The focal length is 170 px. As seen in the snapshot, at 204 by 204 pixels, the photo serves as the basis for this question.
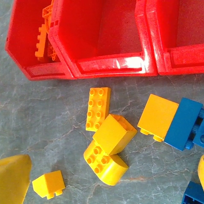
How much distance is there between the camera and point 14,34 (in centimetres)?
28.3

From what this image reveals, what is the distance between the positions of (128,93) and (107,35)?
10.3cm

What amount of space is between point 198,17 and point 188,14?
1.3 centimetres

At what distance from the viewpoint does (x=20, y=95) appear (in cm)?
38.1

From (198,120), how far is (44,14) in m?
0.292

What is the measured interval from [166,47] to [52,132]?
0.235 m

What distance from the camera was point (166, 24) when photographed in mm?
157

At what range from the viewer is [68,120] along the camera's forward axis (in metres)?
0.284

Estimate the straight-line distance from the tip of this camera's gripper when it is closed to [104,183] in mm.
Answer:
153

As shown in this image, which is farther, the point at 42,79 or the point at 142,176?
the point at 42,79

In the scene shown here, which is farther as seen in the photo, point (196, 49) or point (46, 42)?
point (46, 42)

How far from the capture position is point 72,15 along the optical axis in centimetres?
22.0

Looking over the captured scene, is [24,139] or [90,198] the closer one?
[90,198]

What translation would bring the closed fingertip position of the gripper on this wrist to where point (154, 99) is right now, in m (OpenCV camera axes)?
(0.047, -0.037, 0.078)

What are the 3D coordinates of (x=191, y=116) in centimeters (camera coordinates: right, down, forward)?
(8.3, 1.3, 14.7)

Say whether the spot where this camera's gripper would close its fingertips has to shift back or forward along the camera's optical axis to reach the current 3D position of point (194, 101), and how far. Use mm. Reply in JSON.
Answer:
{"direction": "forward", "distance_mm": 54}

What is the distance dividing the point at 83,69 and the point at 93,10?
0.323 feet

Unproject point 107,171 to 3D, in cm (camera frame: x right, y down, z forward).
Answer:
(0.7, 8.6, 20.5)

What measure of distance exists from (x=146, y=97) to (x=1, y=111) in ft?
1.195

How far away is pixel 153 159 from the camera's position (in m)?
0.193

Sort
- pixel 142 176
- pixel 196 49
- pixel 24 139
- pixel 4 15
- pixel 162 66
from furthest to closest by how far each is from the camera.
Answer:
pixel 4 15 > pixel 24 139 > pixel 142 176 > pixel 162 66 > pixel 196 49

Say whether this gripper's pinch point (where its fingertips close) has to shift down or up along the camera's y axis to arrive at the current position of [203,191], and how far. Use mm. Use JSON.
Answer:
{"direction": "down", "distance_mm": 48}

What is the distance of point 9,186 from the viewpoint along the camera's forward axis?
0.079 meters

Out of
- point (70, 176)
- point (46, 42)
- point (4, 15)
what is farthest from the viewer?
point (4, 15)

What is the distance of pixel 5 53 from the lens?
1.492ft

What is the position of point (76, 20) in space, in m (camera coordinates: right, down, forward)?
(-0.034, -0.111, 0.227)

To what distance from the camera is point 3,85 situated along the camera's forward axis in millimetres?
432
